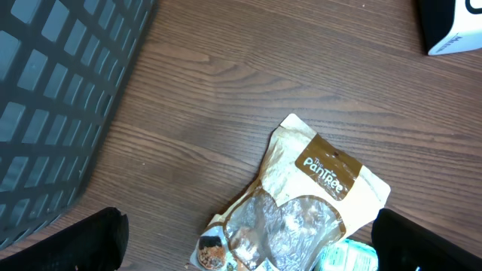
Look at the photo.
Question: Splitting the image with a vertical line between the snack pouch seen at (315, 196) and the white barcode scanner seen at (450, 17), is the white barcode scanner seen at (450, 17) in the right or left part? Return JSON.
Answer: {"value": "right"}

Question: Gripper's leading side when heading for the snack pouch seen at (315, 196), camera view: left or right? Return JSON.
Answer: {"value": "right"}

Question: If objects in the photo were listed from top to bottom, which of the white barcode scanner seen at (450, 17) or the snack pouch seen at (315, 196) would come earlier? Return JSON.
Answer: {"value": "the white barcode scanner"}

